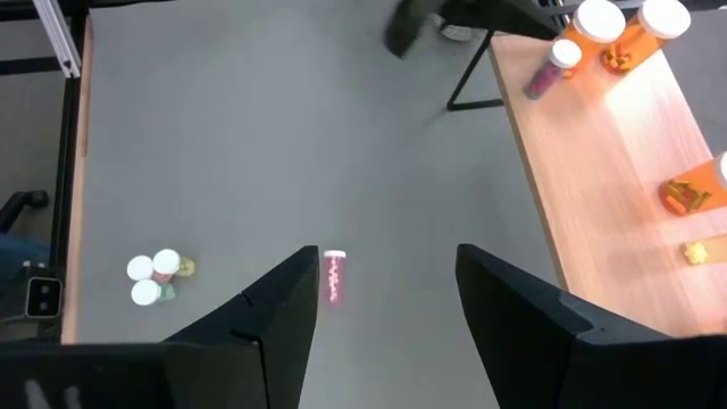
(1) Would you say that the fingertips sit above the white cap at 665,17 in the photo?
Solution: no
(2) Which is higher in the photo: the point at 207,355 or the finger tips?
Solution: the finger tips
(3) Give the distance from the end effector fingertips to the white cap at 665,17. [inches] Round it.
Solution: 16 inches
